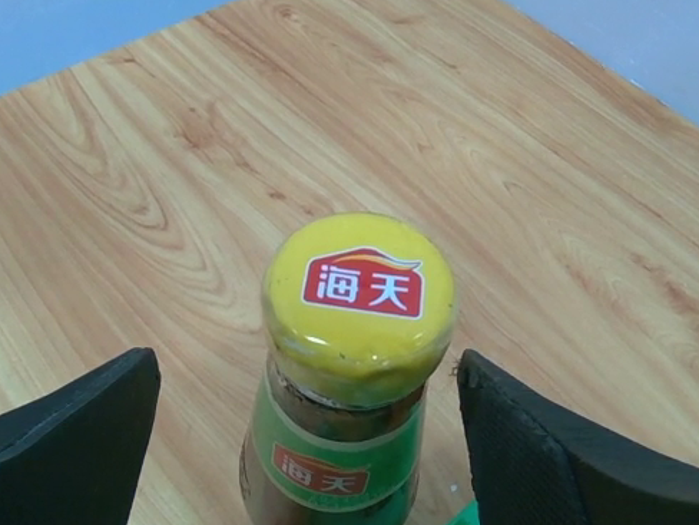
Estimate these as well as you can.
The distance from the camera to the spot at pixel x=546, y=258 is 351mm.
The camera is separated from the spot at pixel x=287, y=438 by 125mm.
The distance from the camera to the spot at pixel x=542, y=416 is 99mm.
The camera is separated from the spot at pixel x=175, y=227 by 341mm.
